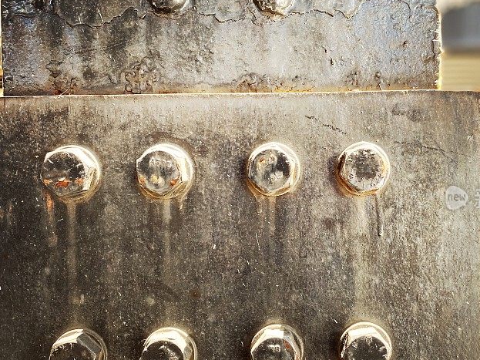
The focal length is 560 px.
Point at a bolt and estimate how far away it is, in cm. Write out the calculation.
Pixel: (71, 172)
Edges: (41, 167), (100, 176)
Apparent size = √((100 − 41)² + (176 − 167)²) = 60 px
Physical size ≈ 4.0 cm
Depth = focal length × physical size ÷ apparent size = 560 × 4.0 ÷ 60 = 37.3 cm
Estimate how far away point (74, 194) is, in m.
0.375
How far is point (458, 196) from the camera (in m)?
0.389
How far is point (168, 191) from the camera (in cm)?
37.6
